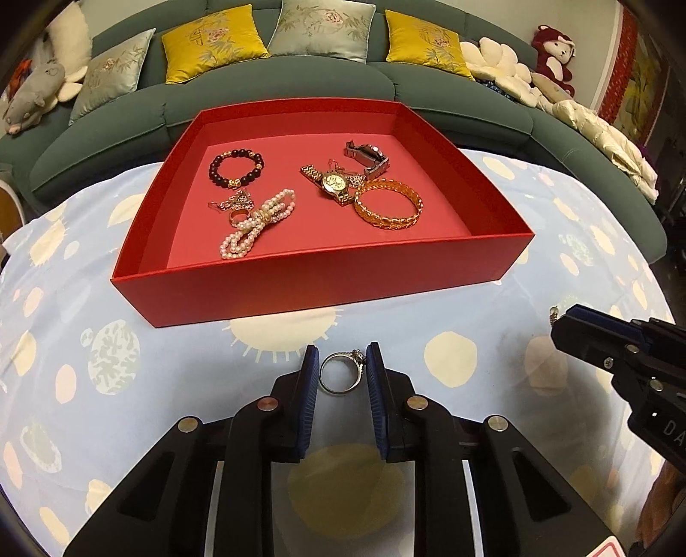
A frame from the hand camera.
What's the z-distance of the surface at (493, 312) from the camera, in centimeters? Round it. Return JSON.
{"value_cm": 16}
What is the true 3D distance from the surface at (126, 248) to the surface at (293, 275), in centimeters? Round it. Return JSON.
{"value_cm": 9}
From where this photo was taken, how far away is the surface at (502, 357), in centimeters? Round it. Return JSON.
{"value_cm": 14}
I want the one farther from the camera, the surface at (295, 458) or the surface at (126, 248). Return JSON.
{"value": "surface at (126, 248)"}
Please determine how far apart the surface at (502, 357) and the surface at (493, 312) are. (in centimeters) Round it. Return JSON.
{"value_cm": 3}
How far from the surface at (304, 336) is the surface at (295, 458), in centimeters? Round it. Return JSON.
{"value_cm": 8}
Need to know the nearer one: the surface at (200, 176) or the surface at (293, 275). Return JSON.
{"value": "surface at (293, 275)"}
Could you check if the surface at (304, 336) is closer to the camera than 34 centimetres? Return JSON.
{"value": true}
